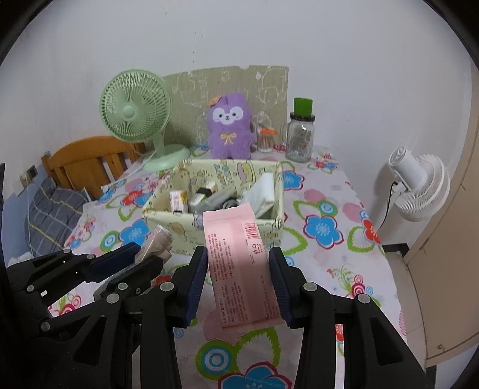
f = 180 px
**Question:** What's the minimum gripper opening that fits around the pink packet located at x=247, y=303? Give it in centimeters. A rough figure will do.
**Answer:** roughly 4 cm

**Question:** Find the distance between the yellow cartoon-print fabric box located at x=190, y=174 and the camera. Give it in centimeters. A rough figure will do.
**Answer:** roughly 36 cm

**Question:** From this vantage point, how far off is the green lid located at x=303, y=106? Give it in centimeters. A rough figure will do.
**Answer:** roughly 41 cm

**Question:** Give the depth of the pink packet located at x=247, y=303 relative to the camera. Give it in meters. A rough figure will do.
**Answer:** roughly 0.10 m

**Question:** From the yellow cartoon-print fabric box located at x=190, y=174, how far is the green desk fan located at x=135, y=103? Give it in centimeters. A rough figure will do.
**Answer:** roughly 24 cm

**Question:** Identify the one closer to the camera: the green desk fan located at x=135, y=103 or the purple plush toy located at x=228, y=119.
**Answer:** the green desk fan

